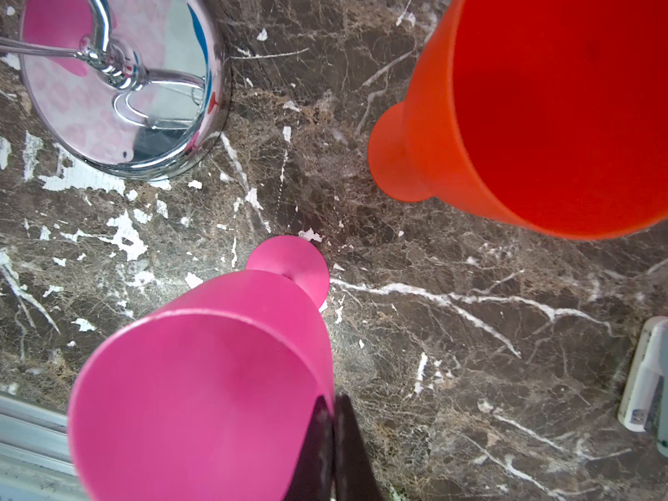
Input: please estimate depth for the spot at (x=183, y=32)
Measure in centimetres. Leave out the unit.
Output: 19.6
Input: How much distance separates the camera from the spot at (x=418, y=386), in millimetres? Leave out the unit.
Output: 266
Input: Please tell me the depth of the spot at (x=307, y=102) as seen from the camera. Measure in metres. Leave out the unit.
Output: 0.223
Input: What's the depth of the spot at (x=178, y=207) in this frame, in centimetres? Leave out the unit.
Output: 23.4
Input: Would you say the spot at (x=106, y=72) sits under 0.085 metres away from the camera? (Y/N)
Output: N
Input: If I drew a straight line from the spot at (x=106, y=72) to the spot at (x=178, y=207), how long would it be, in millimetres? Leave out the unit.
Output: 95
